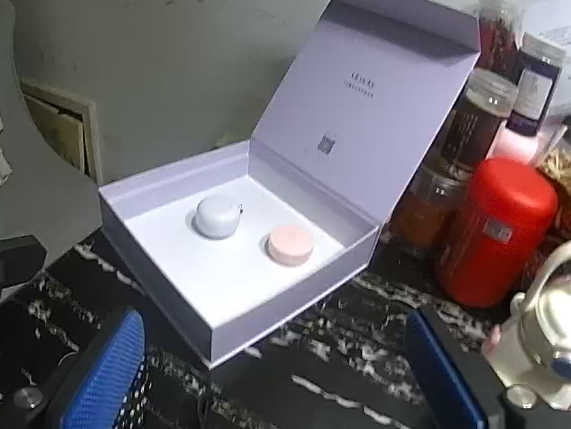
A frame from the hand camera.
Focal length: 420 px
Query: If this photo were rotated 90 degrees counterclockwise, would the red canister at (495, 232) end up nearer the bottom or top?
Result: top
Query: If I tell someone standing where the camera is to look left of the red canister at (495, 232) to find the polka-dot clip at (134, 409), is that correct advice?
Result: yes
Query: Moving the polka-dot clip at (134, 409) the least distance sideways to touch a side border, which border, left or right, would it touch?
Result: left
